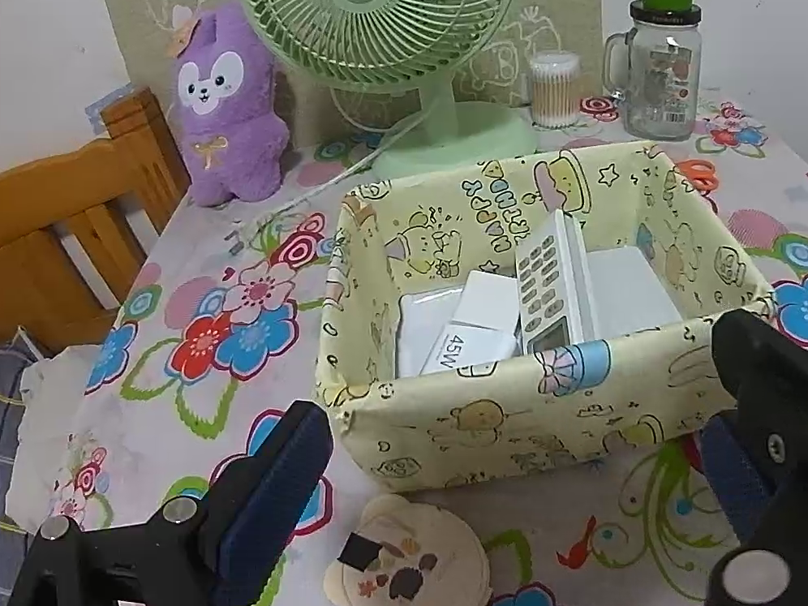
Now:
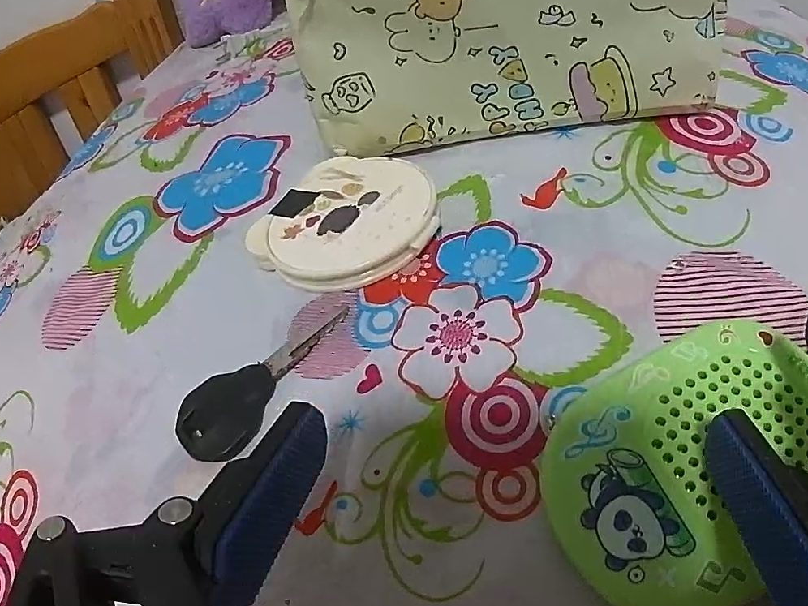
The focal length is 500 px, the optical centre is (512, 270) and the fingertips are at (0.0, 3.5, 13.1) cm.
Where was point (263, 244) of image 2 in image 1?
[342, 596]
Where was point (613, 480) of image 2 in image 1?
out of view
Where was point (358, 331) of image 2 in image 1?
out of view
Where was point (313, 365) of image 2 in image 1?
out of view
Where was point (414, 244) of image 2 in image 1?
out of view
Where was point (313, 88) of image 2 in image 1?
[361, 464]
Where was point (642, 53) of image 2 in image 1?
[674, 412]
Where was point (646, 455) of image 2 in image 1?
out of view
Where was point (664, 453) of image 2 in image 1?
out of view
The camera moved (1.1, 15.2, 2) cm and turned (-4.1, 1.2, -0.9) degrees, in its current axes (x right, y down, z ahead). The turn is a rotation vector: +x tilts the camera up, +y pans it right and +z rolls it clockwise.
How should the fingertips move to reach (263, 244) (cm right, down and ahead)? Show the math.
Same point in image 1: (342, 596)
Lens distortion: too large to triangulate
Estimated depth ≈ 18.1 cm
Right of the camera ≈ -9.9 cm
Down from the camera ≈ -1.0 cm
From the fingertips = (right, down, depth) - fingertips = (-9.9, -1.0, 18.1) - (0.0, 3.5, 13.1) = (-9.9, -4.5, 5.0) cm
If I closed now, would that point be between the fingertips? no
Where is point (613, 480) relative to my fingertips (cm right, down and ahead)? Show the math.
Same point in image 1: out of view, so can't triangulate
Estimated depth ≈ 11.1 cm
Right of the camera ≈ 2.4 cm
Down from the camera ≈ 5.1 cm
From the fingertips = (right, down, depth) - fingertips = (2.4, 5.1, 11.1) - (0.0, 3.5, 13.1) = (2.4, 1.6, -2.0) cm
If I closed now, would that point be between the fingertips? maybe
